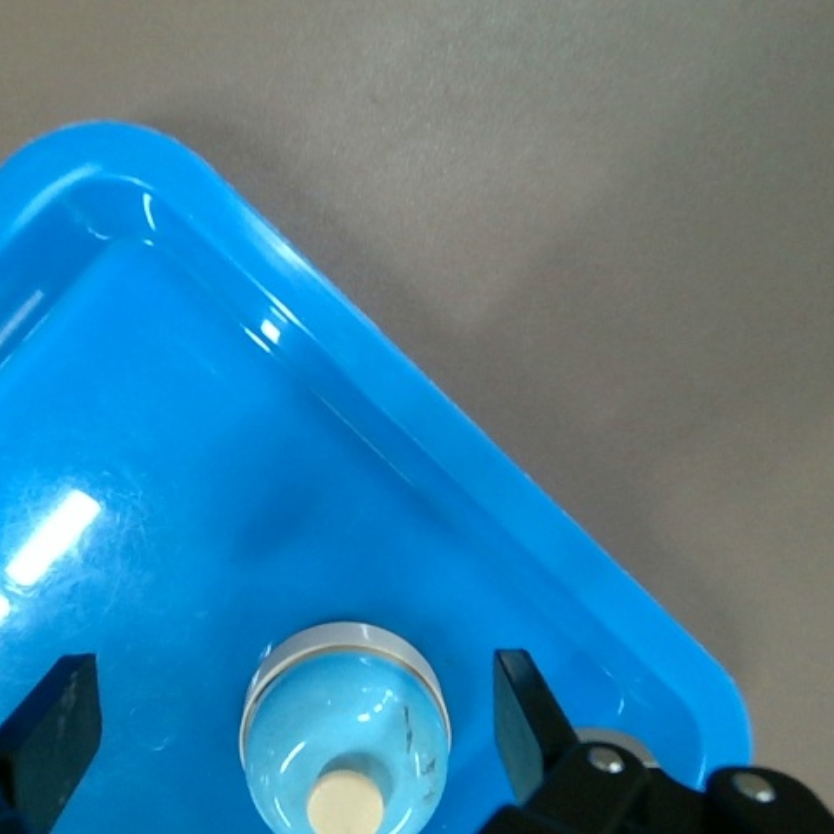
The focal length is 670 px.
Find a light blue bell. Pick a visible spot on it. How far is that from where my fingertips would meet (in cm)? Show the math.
Where the fingertips would meet: at (294, 664), depth ~ 16.4 cm
Light blue bell: at (344, 732), depth ~ 18.3 cm
Ahead = object depth - fingertip depth = 18.3 - 16.4 = 1.9 cm
Right of the fingertips ~ 1.2 cm
Down from the fingertips ~ 2.6 cm
Total distance = sqrt(ahead**2 + right**2 + down**2) = sqrt(1.9**2 + 1.2**2 + 2.6**2) = 3.4 cm
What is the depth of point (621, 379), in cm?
20.8
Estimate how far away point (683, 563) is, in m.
0.21
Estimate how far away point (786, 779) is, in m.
0.10
